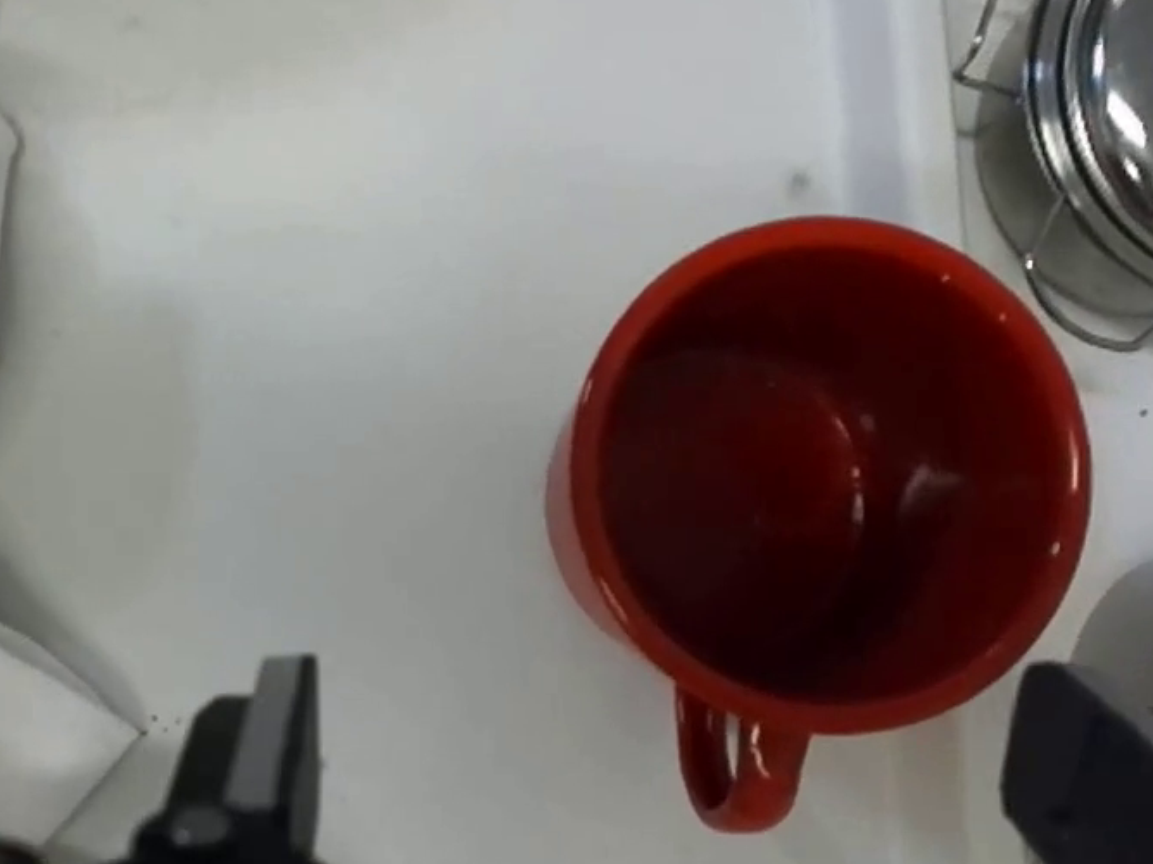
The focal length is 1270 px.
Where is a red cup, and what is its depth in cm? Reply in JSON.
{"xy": [825, 483], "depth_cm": 29.2}
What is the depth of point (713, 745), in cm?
26.5
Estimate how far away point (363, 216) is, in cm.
30.2
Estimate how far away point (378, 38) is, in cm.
30.1
